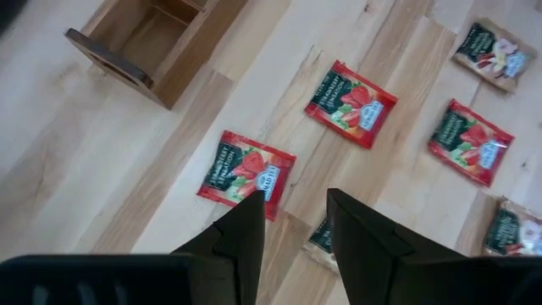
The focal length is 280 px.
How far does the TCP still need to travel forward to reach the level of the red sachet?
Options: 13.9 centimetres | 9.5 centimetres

13.9 centimetres

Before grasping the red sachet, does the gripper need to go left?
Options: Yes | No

Yes

